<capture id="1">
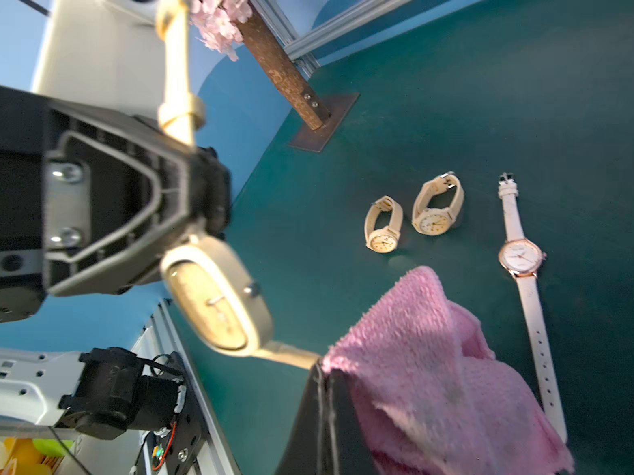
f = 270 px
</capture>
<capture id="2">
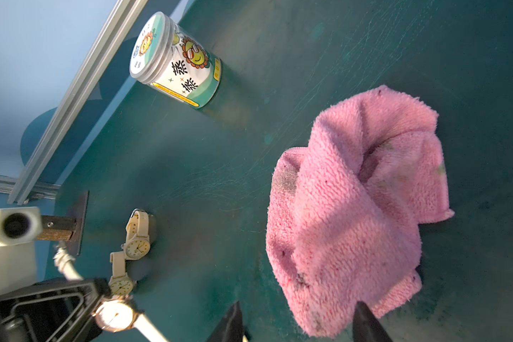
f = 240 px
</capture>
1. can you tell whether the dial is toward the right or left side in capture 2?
left
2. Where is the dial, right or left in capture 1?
right
